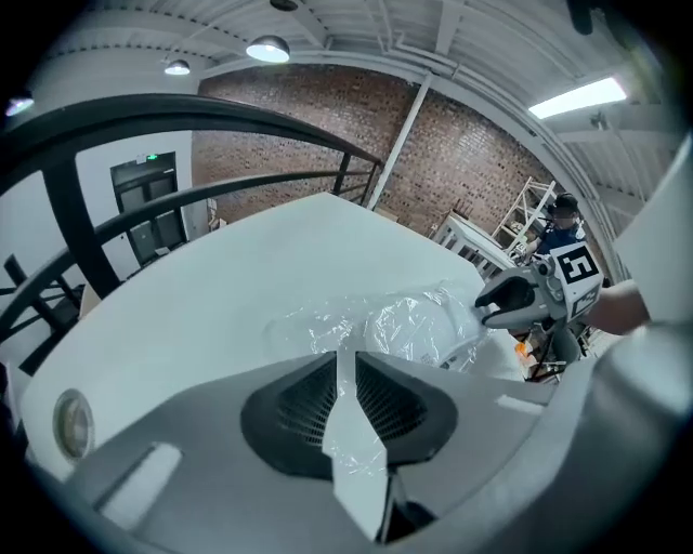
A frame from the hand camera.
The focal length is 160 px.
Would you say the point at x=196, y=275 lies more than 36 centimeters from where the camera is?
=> Nope
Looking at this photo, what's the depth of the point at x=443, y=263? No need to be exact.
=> About 42 centimeters
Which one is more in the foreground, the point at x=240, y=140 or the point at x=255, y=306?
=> The point at x=255, y=306
